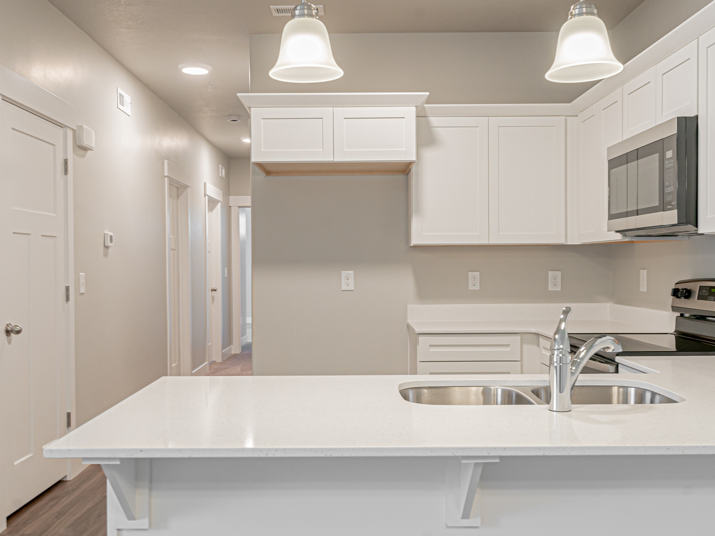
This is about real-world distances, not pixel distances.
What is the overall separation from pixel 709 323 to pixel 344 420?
191 cm

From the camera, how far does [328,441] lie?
131 centimetres

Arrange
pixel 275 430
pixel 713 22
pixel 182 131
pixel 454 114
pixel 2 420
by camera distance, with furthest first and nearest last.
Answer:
pixel 182 131
pixel 454 114
pixel 2 420
pixel 713 22
pixel 275 430

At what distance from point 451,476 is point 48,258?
2736mm

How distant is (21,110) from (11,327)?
1088mm

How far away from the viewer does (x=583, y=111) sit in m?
3.33

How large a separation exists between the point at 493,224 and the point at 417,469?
2194mm

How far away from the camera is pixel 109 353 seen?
4.18m

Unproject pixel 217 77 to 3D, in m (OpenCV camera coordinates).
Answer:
(-1.10, -1.49, 4.71)

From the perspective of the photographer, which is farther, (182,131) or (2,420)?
(182,131)

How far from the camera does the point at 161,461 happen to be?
1.49 metres

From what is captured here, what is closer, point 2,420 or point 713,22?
point 713,22

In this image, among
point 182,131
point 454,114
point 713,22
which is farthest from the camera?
point 182,131

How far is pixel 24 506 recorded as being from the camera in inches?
124

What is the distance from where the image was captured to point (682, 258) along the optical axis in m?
2.96

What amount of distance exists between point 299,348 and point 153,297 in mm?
2003

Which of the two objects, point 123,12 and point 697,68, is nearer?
point 697,68

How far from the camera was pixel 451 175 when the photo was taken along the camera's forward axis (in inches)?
136

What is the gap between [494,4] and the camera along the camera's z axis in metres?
3.37

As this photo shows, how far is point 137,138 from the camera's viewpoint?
477cm

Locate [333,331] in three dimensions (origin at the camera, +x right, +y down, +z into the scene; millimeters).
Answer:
(-152, 399, 3761)

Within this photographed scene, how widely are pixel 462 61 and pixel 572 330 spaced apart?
1.79 metres

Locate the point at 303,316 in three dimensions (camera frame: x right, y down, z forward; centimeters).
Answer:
(-34, 30, 376)
